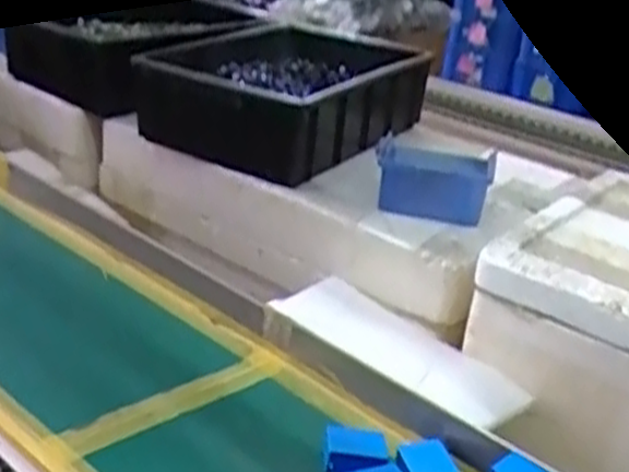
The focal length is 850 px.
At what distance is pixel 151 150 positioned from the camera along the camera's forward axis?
813mm

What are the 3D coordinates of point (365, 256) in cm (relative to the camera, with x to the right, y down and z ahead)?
(4.2, 1.7, 70.1)

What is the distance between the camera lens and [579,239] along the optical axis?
0.646 m

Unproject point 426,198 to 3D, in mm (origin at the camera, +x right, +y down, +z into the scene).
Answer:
(93, -31, 703)

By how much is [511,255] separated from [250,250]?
0.272 meters

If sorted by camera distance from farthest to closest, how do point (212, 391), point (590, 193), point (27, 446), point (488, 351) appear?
point (590, 193)
point (488, 351)
point (212, 391)
point (27, 446)

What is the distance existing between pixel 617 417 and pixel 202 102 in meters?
0.408

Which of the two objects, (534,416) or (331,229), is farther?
(331,229)

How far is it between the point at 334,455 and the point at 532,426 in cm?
21.5

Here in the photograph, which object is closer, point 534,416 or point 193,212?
point 534,416

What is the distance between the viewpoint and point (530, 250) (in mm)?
619

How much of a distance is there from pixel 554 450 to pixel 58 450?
36.5 cm

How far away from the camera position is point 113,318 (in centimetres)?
124.3

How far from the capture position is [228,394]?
22.57 inches

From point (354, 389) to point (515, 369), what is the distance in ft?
0.445

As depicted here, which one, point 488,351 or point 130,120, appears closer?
point 488,351

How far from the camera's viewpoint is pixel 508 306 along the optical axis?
2.020 ft

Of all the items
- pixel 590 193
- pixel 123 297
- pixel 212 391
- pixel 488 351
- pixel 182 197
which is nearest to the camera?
pixel 212 391

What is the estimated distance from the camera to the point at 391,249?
0.671 metres

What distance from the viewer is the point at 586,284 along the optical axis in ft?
1.910

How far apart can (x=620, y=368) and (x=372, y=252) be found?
0.682 ft

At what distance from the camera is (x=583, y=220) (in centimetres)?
67.4

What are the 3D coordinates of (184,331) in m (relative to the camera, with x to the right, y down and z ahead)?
(-0.202, 0.148, 1.308)
